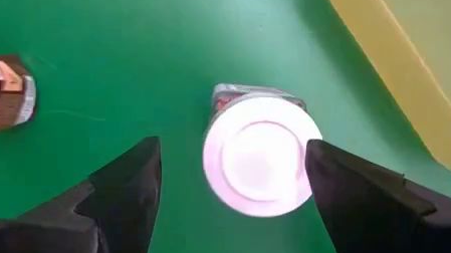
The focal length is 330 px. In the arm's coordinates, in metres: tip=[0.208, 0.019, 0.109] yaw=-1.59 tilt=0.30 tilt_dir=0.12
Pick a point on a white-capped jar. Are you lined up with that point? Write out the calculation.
White-capped jar: at (260, 164)
Spot straight below the gripper: (237, 149)
Offset right in the image ~ 0.008 m
Offset up in the image ~ -0.005 m
Image right, in the arm's axes = (cos(yaw), sin(yaw)) = (cos(-1.59), sin(-1.59)) = (-0.019, -1.000)
Image up, in the arm's axes = (-sin(yaw), cos(yaw)) = (1.000, -0.019)
Move = offset right * image right + offset up * image up = 0.008 * (-0.019, -1.000) + (-0.005) * (1.000, -0.019) = (-0.005, -0.008) m
Goal = tip + move = (0.208, 0.019) + (-0.005, -0.008) = (0.203, 0.011) m
Length of the move = sqrt((-0.005)**2 + (-0.008)**2) = 0.009 m
Lined up (within 0.02 m)? 0.009 < 0.02, so yes
